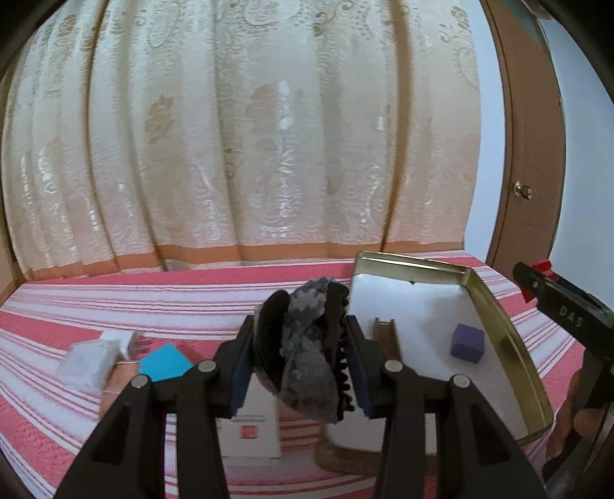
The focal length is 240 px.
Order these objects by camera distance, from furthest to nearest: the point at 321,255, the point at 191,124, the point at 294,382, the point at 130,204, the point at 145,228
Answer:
the point at 321,255, the point at 145,228, the point at 130,204, the point at 191,124, the point at 294,382

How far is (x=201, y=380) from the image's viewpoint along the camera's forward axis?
69 millimetres

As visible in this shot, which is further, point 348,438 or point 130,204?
point 130,204

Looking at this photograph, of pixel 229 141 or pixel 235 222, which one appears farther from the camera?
pixel 235 222

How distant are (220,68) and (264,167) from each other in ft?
0.634

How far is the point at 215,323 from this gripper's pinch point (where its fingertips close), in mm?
174

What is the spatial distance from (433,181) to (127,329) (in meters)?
0.569

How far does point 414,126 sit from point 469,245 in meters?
0.461

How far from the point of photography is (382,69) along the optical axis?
0.271 meters

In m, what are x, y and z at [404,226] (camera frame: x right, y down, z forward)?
(0.204, -0.071, 0.426)

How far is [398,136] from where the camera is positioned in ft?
1.122

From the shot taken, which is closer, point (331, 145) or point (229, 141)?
point (229, 141)

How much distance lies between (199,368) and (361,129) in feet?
1.276

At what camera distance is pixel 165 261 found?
1.298 feet

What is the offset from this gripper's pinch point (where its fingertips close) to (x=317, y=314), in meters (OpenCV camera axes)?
(0.008, -0.012, -0.028)

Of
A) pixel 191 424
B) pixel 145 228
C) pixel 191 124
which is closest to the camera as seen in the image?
pixel 191 424

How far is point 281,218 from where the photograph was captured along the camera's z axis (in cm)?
38.2

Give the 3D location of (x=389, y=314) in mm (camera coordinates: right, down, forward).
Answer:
(113, 66, 277)

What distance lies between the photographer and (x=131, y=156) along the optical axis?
0.925 ft

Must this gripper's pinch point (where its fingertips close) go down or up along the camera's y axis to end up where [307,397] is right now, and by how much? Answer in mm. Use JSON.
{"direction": "down", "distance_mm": 22}

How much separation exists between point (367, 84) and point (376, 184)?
0.180 m

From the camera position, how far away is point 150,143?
11.63 inches

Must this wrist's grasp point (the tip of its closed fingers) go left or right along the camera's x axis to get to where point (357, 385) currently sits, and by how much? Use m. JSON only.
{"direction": "right", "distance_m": 0.022}

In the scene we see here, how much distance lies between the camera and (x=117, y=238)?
1.038 ft

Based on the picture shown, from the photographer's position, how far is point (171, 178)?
1.033 ft

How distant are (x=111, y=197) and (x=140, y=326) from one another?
21.4 centimetres

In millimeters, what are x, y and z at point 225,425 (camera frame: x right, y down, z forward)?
(-52, 113, 128)
